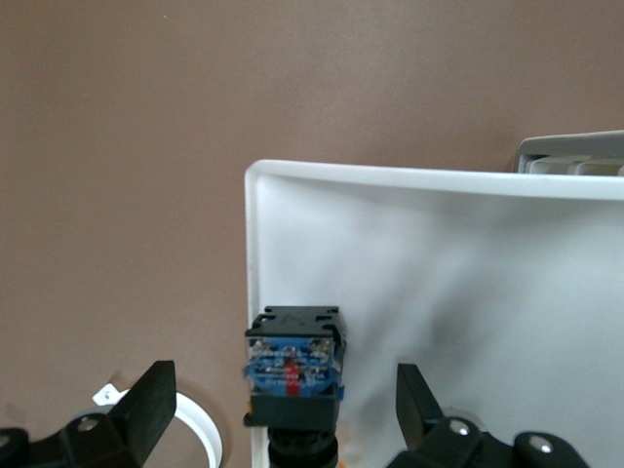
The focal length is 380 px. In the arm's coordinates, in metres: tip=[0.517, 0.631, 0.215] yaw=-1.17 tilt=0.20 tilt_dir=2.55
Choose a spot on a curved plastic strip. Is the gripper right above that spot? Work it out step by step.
Curved plastic strip: at (189, 411)
Where the gripper would land: (289, 372)
Offset right in the picture ≈ -0.169 m
Offset up in the picture ≈ -0.198 m
Picture right, in the arm's axes = (cos(yaw), sin(yaw)) = (cos(-1.17), sin(-1.17)) = (0.390, -0.921)
Picture up, in the arm's axes = (-sin(yaw), cos(yaw)) = (0.921, 0.390)
Move = offset right × picture right + offset up × picture up = -0.169 × (0.390, -0.921) + (-0.198) × (0.921, 0.390) = (-0.248, 0.078) m
Target = tip + move = (0.517, 0.631) + (-0.248, 0.078) = (0.269, 0.709) m
Distance to move = √((-0.248)² + 0.078²) = 0.260 m
Lined up (within 0.02 m)? 0.260 ≥ 0.02, so no
